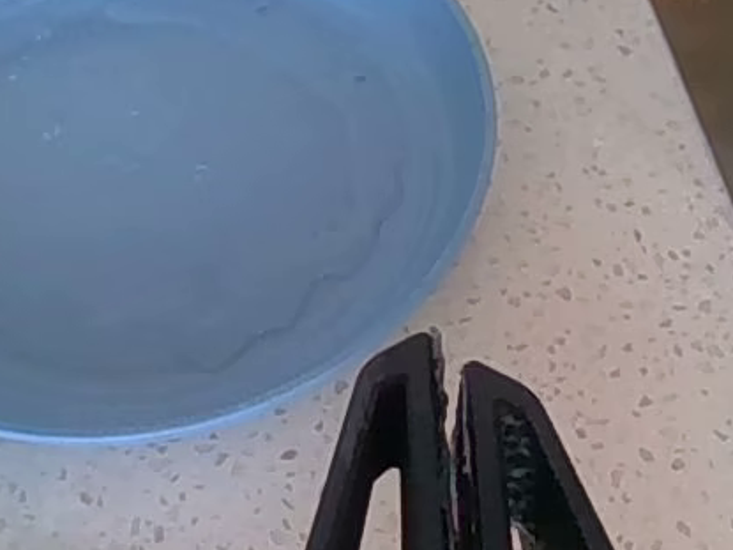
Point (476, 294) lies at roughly 33.3 cm from the camera.
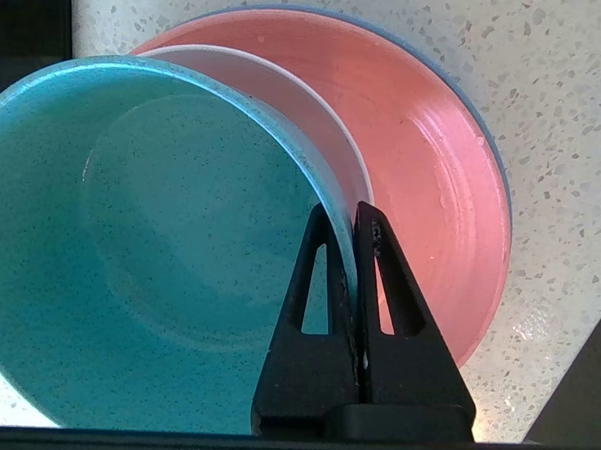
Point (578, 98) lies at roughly 18.8 cm from the camera.
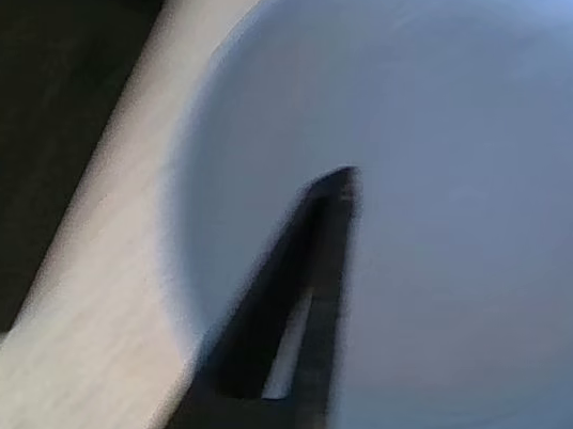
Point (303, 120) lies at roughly 26.7 cm from the camera.
